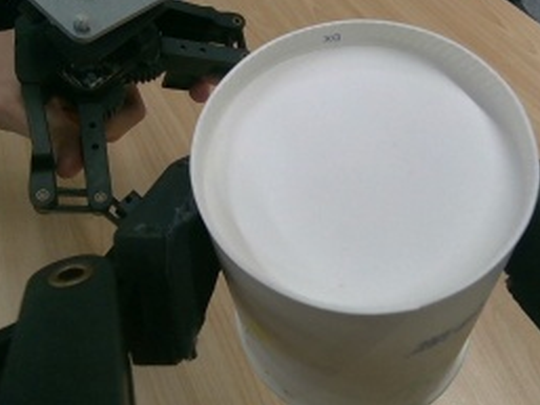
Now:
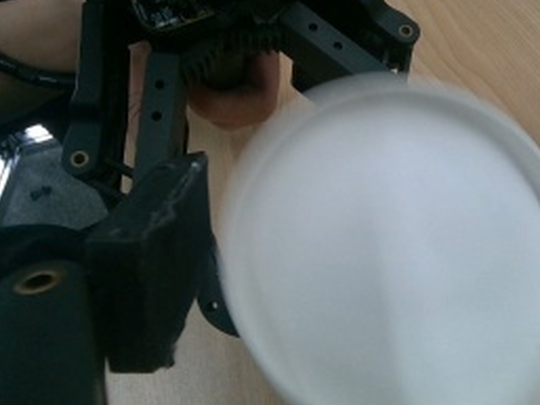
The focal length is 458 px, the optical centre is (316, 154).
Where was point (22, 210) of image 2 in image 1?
out of view
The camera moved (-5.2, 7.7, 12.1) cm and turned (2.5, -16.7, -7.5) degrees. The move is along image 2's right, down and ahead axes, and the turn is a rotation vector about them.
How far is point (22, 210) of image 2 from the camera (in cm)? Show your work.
In image 1: out of view, so can't triangulate
Estimated depth ≈ 118.2 cm
